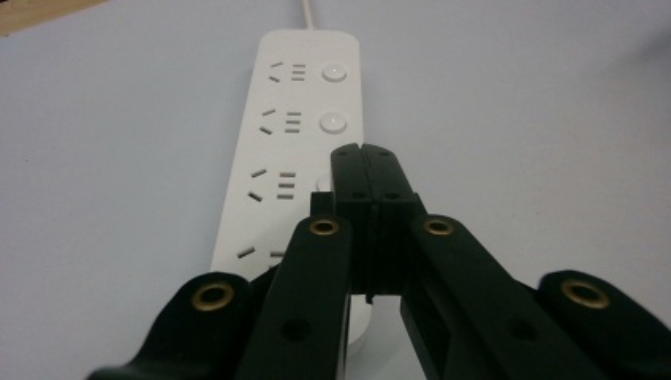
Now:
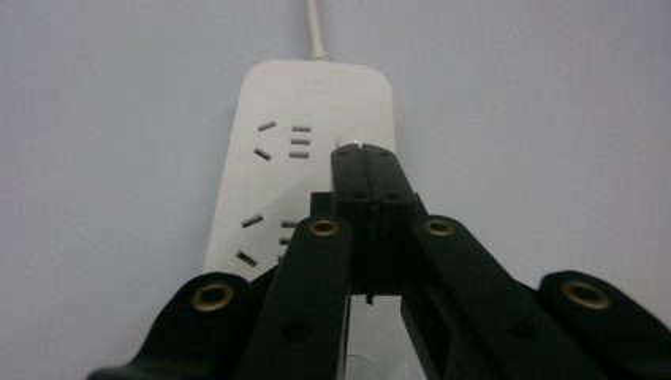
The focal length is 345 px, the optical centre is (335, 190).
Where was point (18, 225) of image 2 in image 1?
[107, 139]
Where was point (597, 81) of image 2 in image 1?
[516, 49]
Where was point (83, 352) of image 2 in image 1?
[156, 205]
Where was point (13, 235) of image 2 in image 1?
[105, 144]
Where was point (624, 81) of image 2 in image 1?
[536, 48]
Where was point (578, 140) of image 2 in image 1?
[500, 84]
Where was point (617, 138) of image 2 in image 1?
[529, 83]
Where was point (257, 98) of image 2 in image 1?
[269, 51]
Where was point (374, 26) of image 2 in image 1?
[352, 18]
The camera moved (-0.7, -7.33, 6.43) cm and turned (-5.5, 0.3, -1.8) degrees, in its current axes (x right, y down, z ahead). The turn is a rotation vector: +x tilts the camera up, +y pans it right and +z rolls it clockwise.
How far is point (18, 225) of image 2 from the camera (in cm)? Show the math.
Match in image 1: (107, 139)
Lens distortion: small
With the camera's turn undone = (107, 139) rotated by (5.5, -0.3, 1.8) degrees = (102, 97)
Shift in y = 97 - 225 = -128 px
Pixels from centre = 97 - 190 = -93 px
Depth = (focal length * move down - pixels from centre * move ahead) / shift = (345 * (-7.33) - (-93) * 6.43) / (-128) = (-2528.85 - (-597.99)) / (-128) = -1930.86 / (-128) = 15.1 cm
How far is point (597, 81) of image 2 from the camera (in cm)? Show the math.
Match in image 1: (516, 49)
Lens distortion: small
With the camera's turn undone = (516, 49) rotated by (5.5, -0.3, 1.8) degrees = (527, 15)
Shift in x = 527 - 597 = -70 px
Pixels from centre = 527 - 335 = 192 px
Depth = (focal length * move right - pixels from centre * move ahead) / shift = (345 * (-0.7) - 192 * 6.43) / (-70) = (-241.5 - 1234.56) / (-70) = -1476.06 / (-70) = 21.1 cm
